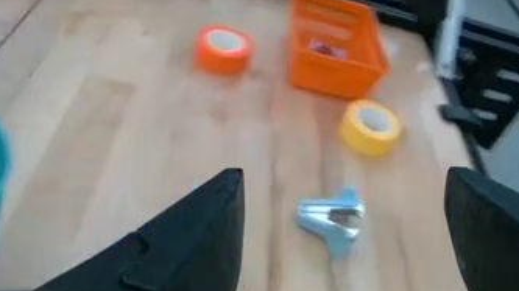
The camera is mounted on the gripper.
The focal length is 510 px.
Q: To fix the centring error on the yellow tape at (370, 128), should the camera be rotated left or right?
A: right
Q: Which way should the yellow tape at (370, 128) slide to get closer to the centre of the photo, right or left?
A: left
